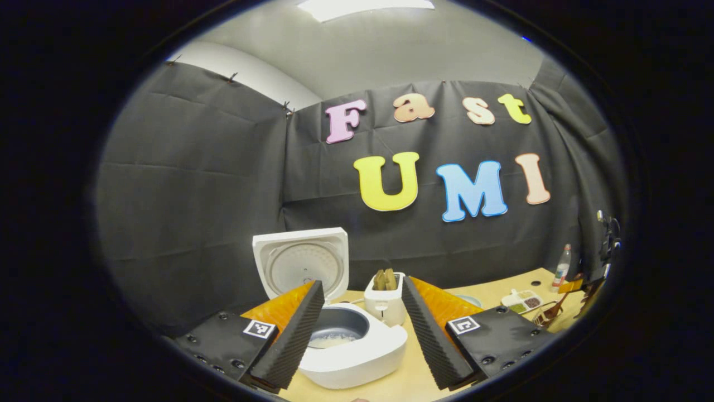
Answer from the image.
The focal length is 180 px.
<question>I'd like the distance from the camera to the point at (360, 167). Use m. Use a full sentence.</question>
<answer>The estimated depth of the point at (360, 167) from the camera is 1.008 m.</answer>
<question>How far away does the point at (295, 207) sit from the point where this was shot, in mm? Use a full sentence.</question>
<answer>The camera is separated from the point at (295, 207) by 1145 mm.</answer>
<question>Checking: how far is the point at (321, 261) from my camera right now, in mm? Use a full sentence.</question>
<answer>The point at (321, 261) lies at roughly 483 mm from the camera.</answer>
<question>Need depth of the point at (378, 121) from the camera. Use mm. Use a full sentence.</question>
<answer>Relative to the camera, the point at (378, 121) sits at a depth of 1012 mm.</answer>
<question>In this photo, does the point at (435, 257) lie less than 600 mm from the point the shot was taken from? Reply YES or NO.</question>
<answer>NO</answer>
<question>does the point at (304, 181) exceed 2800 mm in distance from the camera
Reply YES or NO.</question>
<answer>NO</answer>
